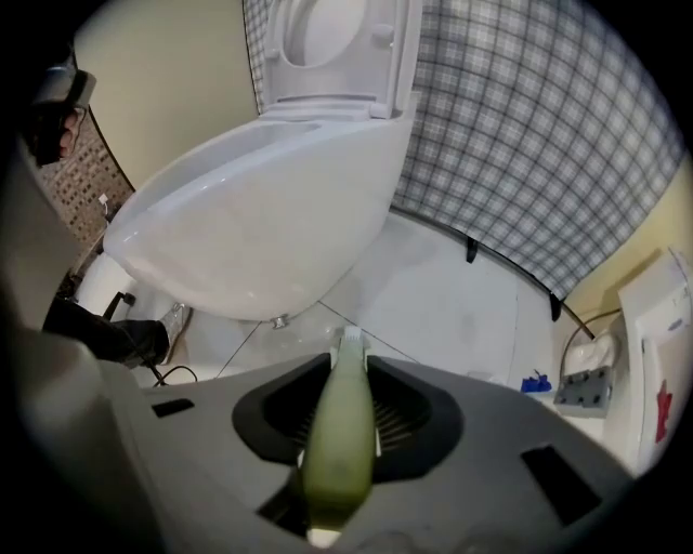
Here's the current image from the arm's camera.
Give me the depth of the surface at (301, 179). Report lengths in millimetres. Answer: That's 175 millimetres.
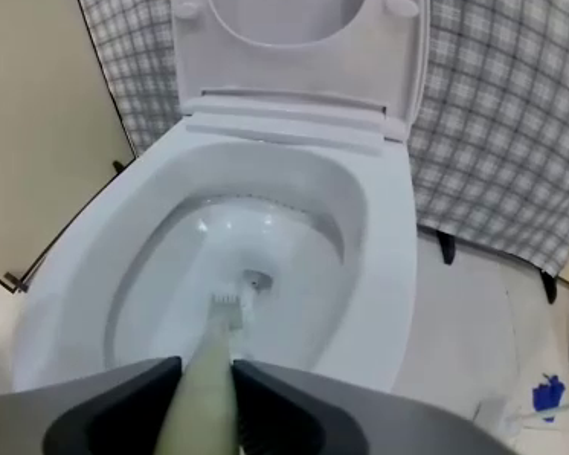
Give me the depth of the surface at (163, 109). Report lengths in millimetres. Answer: That's 745 millimetres.
